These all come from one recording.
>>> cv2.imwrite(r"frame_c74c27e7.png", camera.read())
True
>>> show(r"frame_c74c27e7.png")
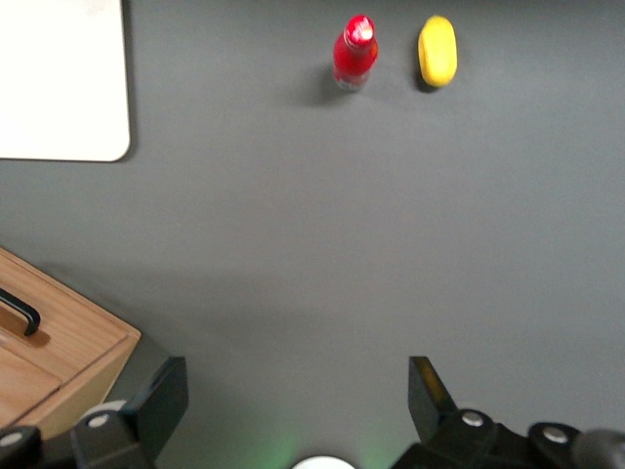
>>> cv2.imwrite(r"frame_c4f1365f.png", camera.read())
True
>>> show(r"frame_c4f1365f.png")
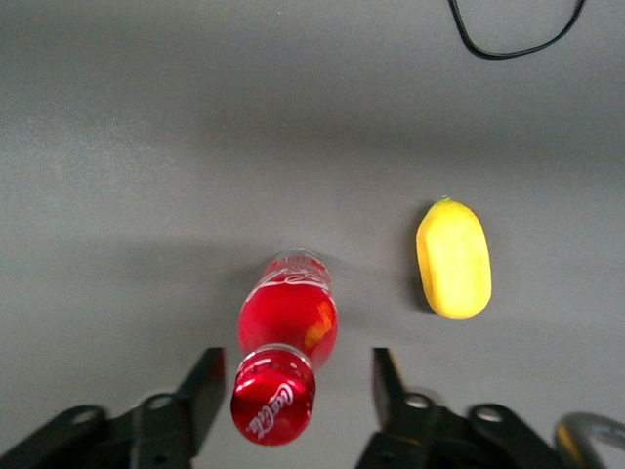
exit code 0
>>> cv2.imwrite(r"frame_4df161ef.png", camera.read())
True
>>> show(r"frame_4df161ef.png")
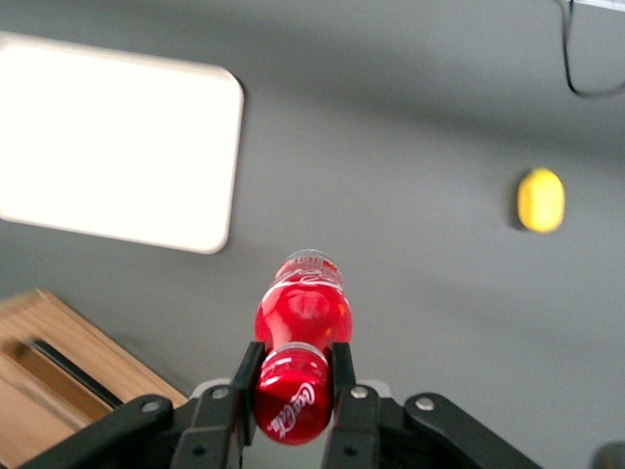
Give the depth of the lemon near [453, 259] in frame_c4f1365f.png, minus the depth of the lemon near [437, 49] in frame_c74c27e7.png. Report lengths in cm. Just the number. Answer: -22.9
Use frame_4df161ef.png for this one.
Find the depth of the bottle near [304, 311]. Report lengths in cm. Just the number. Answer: 16.0
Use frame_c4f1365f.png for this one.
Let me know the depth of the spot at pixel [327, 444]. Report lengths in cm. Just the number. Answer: 31.6
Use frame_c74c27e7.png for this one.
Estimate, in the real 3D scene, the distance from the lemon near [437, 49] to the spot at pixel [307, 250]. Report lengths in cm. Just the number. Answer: 33.5
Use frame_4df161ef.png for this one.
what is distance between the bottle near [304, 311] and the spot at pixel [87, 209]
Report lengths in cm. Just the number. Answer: 54.8
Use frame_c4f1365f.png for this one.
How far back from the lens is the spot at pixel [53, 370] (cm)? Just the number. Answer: 30.6
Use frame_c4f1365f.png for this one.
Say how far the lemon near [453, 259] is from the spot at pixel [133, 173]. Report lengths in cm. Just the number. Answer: 24.9
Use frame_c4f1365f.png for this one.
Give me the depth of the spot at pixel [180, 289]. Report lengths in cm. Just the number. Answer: 30.1
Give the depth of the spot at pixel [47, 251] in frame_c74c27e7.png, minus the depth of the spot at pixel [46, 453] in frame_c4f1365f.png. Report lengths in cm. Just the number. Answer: 52.0
